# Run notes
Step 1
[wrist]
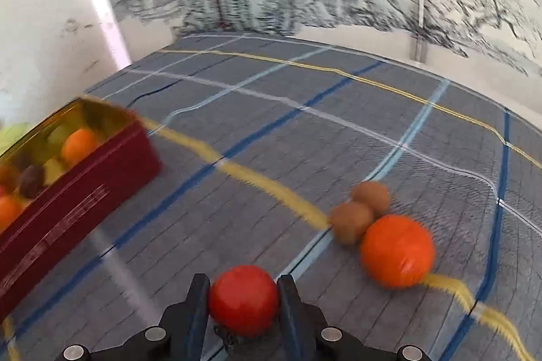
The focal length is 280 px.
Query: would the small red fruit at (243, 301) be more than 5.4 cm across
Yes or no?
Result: No.
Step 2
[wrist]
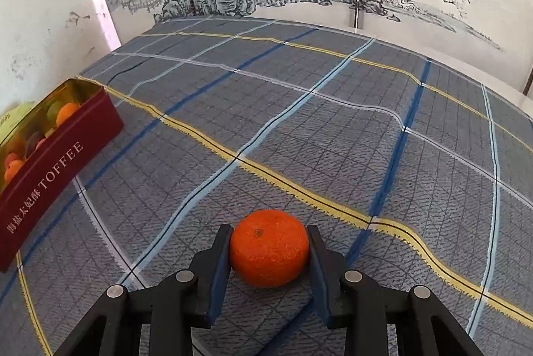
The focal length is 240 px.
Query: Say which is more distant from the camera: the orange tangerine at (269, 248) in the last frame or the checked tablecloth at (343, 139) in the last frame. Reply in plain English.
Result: Comparing the checked tablecloth at (343, 139) in the last frame and the orange tangerine at (269, 248) in the last frame, the more distant object is the checked tablecloth.
